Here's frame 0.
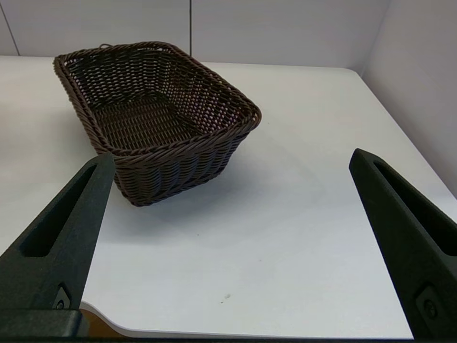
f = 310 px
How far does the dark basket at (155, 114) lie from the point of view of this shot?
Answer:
~52.2 centimetres
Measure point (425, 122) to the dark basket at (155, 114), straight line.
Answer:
~47.0 centimetres
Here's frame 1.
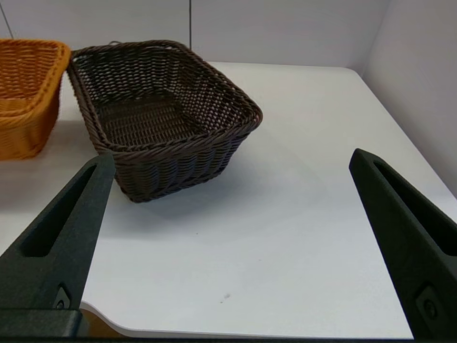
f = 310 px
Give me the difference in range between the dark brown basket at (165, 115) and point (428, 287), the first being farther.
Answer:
~43.9 centimetres
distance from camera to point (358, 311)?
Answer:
~28.2 centimetres
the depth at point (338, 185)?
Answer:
~41.7 centimetres
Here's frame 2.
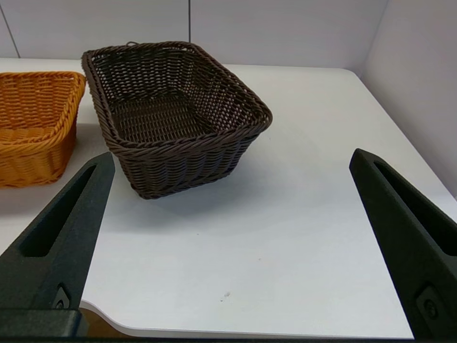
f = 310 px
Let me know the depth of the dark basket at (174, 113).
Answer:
~53.0 centimetres
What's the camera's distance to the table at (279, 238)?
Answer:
~34.1 centimetres
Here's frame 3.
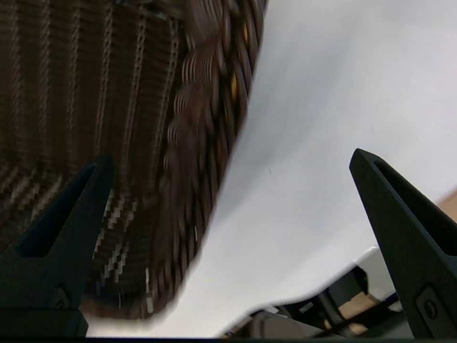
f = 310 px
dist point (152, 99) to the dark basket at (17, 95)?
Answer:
~11.9 centimetres
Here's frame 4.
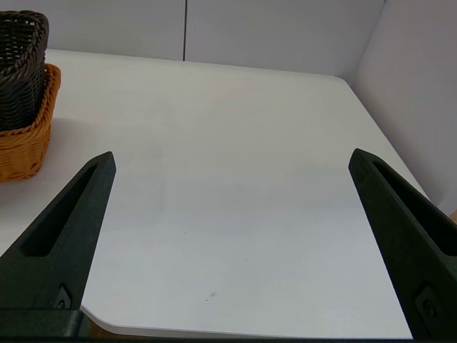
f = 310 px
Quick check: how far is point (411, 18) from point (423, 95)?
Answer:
~16.1 centimetres
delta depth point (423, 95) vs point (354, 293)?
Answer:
~24.7 centimetres
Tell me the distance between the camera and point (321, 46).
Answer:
~72.9 centimetres
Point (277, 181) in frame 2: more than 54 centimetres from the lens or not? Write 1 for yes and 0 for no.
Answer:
0
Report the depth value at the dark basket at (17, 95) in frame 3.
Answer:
~24.6 centimetres
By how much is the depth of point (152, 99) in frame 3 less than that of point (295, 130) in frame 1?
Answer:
27.6 centimetres
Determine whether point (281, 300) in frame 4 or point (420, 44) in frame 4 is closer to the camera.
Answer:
Point (281, 300) in frame 4
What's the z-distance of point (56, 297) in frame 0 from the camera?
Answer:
~7.0 centimetres
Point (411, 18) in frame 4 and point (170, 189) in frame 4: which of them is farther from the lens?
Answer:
Point (411, 18) in frame 4
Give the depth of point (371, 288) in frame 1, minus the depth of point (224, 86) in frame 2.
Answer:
-15.1 centimetres
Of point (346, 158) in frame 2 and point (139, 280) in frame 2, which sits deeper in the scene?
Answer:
Point (346, 158) in frame 2
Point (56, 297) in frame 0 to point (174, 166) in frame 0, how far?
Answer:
~26.6 centimetres
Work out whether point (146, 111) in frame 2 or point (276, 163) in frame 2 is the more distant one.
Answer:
Point (146, 111) in frame 2
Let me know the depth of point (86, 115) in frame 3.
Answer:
~24.9 centimetres
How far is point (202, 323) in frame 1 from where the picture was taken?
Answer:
~26.0 centimetres
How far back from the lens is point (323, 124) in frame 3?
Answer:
~25.7 centimetres
